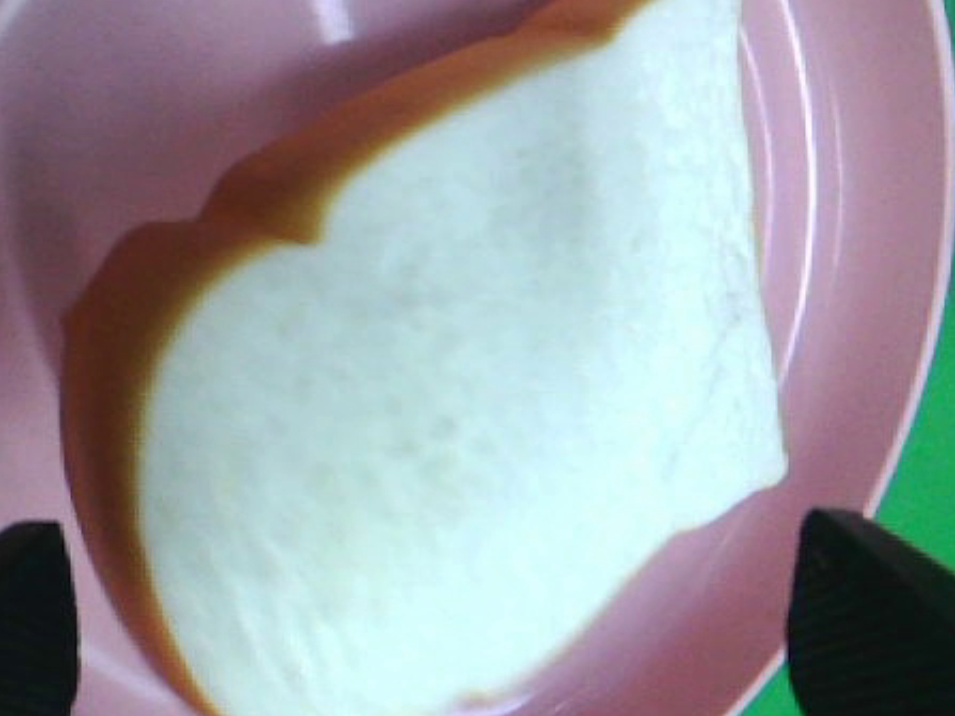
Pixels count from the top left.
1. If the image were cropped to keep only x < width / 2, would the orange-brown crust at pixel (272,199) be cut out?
No.
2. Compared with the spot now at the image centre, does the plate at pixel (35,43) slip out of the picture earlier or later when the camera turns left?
Later.
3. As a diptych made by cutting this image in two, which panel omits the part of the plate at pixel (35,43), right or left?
Right.
